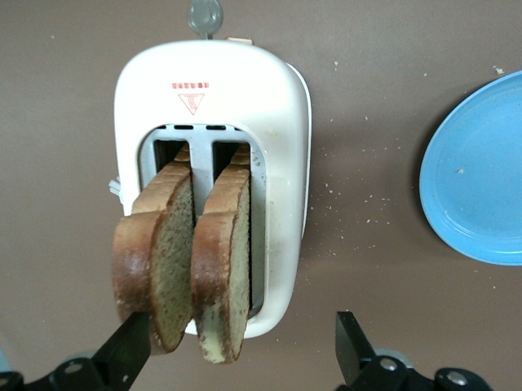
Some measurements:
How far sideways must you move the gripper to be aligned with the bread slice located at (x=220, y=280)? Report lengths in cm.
left 1.0 centimetres
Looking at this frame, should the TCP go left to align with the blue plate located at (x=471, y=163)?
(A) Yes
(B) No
(B)
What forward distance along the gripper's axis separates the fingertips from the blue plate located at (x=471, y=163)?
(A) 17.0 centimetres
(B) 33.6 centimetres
(A)
